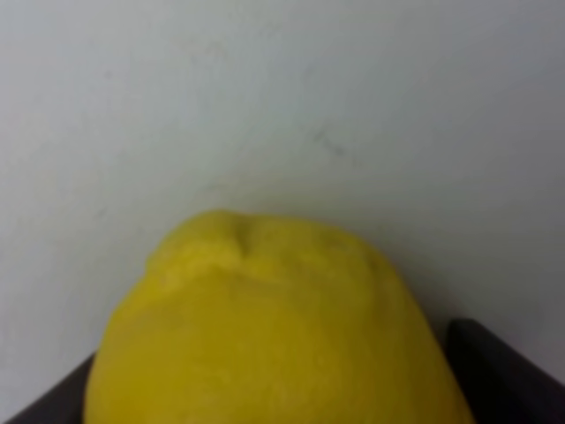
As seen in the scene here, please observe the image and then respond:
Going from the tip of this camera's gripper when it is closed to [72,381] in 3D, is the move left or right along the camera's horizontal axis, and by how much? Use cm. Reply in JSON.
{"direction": "left", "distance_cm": 4.1}

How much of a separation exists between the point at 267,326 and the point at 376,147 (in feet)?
0.162

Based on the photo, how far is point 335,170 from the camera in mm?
108

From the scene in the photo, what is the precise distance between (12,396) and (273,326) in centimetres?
8.3

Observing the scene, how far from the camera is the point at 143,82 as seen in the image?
101 millimetres

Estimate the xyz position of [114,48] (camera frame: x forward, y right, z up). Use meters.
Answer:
(0.099, -0.031, 0.031)

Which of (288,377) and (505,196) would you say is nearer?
(288,377)

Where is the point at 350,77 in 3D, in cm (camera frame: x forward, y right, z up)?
(10.2, 1.3, 2.6)

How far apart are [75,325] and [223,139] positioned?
0.053 metres

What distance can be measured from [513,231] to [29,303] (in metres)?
0.105

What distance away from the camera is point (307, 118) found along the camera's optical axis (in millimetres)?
104

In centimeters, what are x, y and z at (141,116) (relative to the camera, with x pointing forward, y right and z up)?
(10.3, -2.7, 1.9)

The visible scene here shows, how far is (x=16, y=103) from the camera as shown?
0.333 ft

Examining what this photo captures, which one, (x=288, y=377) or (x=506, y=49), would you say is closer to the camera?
(x=288, y=377)

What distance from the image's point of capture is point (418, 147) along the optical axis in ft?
0.353

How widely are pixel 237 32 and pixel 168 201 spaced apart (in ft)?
0.119

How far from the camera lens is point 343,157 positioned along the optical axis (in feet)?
0.352

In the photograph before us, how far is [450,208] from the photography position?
112 mm

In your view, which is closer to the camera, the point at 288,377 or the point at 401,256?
the point at 288,377

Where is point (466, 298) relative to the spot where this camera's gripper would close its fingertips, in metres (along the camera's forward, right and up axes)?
(0.000, 0.037, 0.012)

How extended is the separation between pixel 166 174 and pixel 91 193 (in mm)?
16

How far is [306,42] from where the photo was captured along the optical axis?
0.328 feet

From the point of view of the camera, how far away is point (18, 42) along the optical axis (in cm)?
9.8

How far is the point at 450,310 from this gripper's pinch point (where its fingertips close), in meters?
0.035
